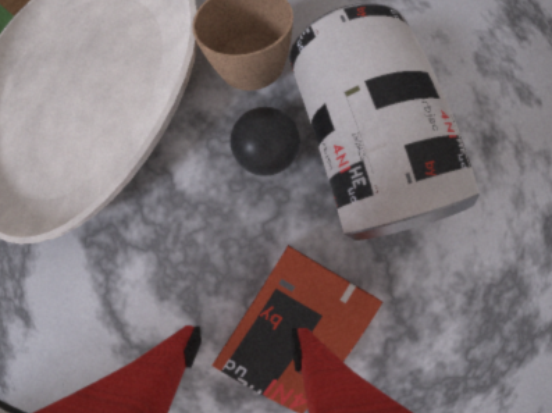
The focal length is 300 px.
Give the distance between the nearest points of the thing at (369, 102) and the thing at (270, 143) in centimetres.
0.8
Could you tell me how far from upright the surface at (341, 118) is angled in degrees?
39
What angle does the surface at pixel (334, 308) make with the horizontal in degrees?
0
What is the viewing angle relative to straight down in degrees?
6
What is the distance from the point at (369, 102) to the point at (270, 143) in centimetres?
5.4
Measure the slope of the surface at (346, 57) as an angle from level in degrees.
29
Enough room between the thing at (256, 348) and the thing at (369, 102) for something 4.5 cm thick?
No.
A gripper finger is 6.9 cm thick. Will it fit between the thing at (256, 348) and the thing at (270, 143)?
No.
